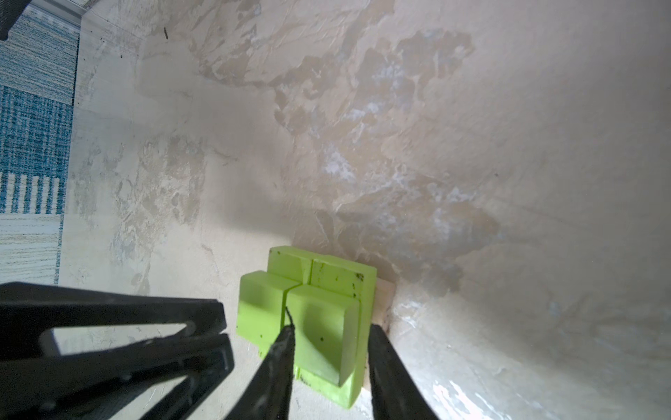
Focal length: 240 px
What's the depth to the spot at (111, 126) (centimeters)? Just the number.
33.6
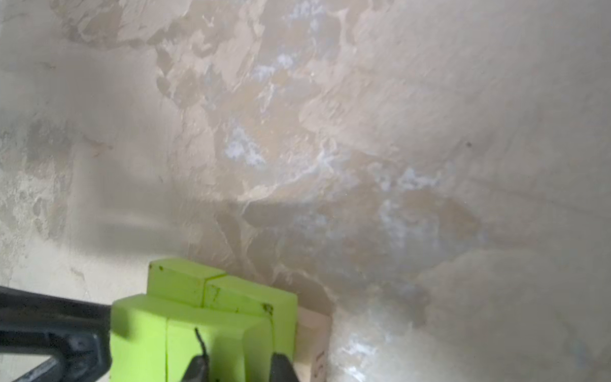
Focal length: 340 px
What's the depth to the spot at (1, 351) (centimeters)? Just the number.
8.6
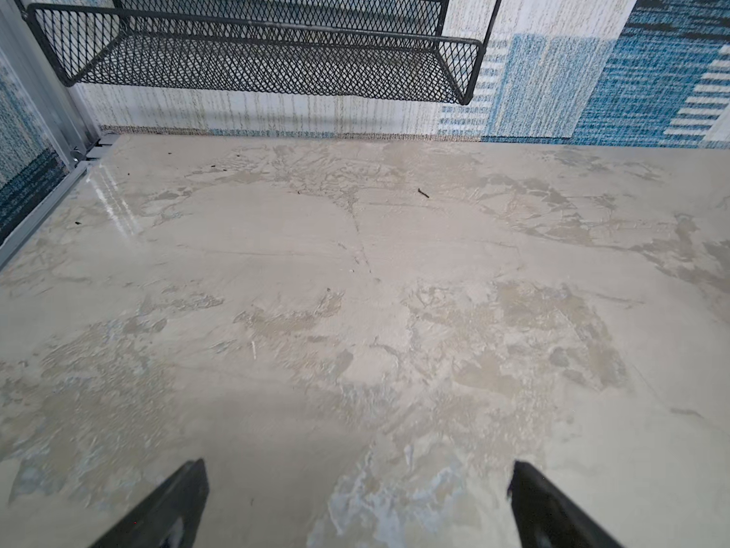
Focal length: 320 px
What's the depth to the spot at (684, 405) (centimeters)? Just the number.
19.9
